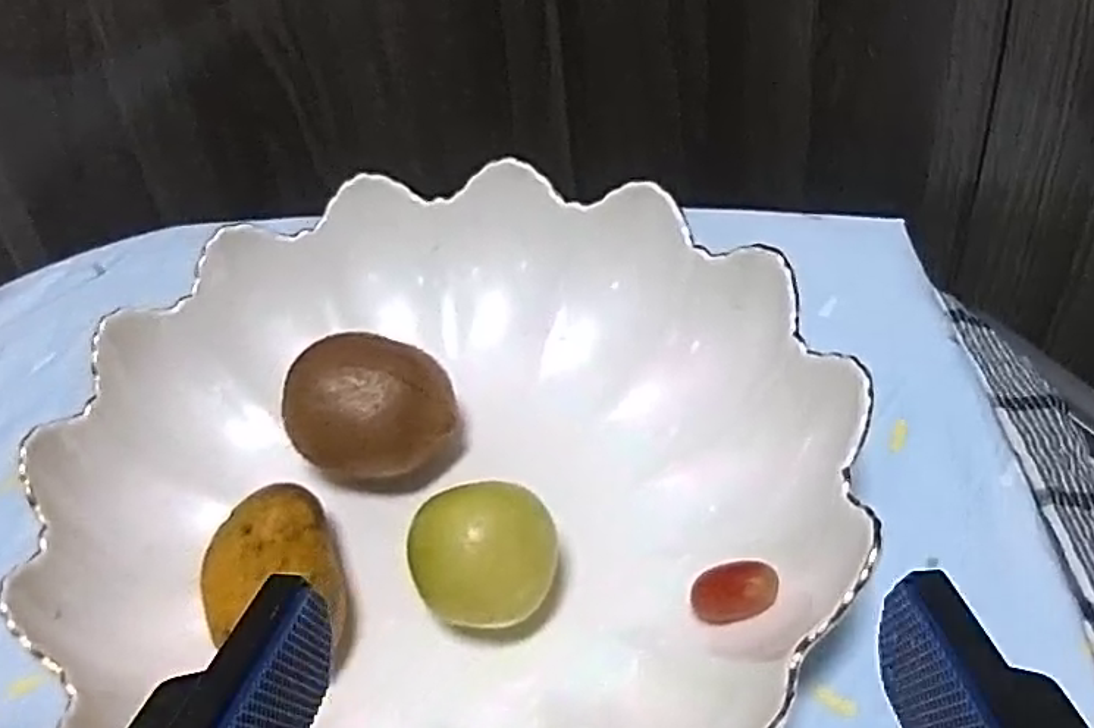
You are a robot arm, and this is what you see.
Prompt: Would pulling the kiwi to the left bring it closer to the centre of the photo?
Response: No

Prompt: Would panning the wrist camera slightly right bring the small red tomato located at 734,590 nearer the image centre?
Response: Yes

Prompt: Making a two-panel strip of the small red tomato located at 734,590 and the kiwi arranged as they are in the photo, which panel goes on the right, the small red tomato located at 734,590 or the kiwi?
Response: The small red tomato

